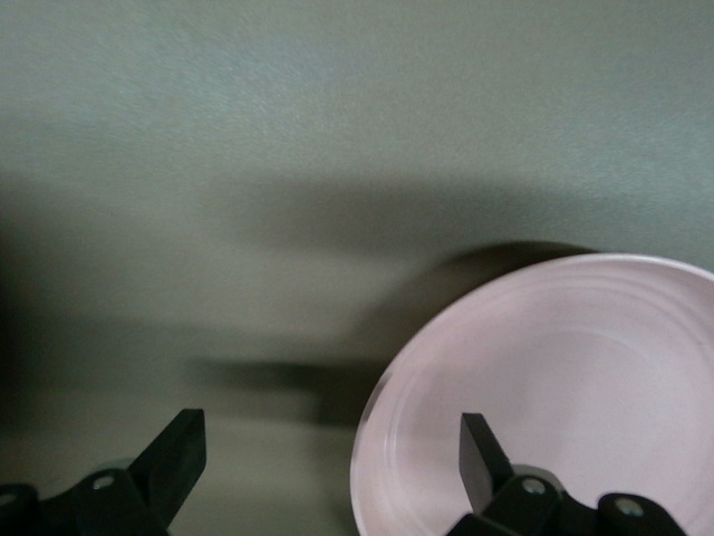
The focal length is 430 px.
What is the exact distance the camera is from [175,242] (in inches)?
7.04

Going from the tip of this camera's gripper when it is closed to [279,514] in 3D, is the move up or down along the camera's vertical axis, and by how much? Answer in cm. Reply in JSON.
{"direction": "down", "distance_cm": 5.8}

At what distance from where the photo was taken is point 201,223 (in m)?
0.177

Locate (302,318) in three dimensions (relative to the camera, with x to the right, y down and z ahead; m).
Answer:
(-0.025, 0.020, 0.189)

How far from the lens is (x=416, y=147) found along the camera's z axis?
0.173m

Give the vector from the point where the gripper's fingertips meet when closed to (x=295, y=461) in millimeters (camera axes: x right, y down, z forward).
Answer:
(-21, 28, 42)

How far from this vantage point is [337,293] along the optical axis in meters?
0.187

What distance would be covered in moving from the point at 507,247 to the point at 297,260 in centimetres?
9.0

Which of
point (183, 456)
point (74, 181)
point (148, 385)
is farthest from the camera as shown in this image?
point (148, 385)

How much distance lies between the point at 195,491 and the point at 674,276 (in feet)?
0.786

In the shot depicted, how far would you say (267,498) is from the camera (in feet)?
0.692

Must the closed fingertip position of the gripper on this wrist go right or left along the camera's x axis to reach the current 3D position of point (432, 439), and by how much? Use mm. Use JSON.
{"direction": "right", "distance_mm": 45}

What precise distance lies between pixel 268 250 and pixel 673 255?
0.579 feet

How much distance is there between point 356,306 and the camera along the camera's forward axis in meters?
0.188

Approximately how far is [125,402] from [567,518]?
18.3 cm

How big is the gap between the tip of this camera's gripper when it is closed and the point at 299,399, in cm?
3.9

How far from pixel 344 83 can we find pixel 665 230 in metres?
0.150

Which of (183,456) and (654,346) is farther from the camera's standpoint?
(654,346)

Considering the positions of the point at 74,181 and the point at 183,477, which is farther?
the point at 74,181

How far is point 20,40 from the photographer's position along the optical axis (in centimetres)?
15.9

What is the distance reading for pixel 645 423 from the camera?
20.7cm

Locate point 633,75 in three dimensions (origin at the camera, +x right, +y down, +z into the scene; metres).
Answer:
(0.108, -0.078, 0.169)

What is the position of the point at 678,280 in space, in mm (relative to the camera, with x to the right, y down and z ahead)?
(138, 3, 186)

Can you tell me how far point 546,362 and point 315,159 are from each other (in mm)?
137

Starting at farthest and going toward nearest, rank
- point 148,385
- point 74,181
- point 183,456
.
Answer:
1. point 148,385
2. point 74,181
3. point 183,456

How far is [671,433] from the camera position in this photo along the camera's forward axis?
8.22 inches

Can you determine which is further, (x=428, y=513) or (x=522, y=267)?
(x=428, y=513)
